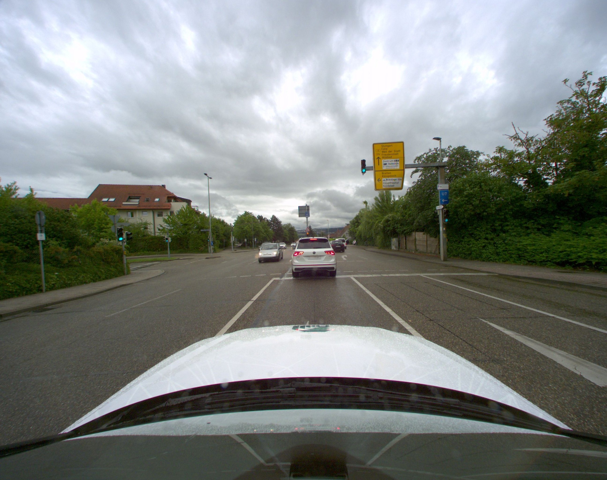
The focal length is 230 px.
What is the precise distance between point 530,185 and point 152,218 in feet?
176

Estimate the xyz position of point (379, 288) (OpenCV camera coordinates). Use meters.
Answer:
(2.17, 1.49, 6.87)

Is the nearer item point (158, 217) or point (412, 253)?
point (412, 253)

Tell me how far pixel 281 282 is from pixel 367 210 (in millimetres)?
34105

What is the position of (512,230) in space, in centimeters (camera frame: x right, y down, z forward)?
(1076, -45, 1195)

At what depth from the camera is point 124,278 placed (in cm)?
1256

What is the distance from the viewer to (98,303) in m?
6.61

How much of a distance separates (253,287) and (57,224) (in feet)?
34.4

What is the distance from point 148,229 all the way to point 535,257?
177 ft

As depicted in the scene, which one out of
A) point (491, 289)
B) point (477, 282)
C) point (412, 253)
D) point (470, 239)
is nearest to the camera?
point (491, 289)

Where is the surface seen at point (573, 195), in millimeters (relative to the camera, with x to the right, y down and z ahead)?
(12196, -1934, 10427)

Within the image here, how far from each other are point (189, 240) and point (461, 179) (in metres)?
39.6

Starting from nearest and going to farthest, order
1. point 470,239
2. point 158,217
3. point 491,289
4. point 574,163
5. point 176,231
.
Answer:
1. point 491,289
2. point 574,163
3. point 470,239
4. point 176,231
5. point 158,217

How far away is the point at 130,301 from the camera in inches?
268

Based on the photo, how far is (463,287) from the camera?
6.83 meters

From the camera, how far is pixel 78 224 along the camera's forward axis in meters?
11.8

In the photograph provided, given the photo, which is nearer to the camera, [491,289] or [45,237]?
[491,289]

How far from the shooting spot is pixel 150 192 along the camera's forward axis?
47.9 metres

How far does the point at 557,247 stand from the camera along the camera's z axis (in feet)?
33.2

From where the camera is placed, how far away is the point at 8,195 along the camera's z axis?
37.9ft

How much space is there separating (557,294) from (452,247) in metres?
10.5

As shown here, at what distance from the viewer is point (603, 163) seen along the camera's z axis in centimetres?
1139

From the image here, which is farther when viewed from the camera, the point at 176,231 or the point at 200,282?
the point at 176,231
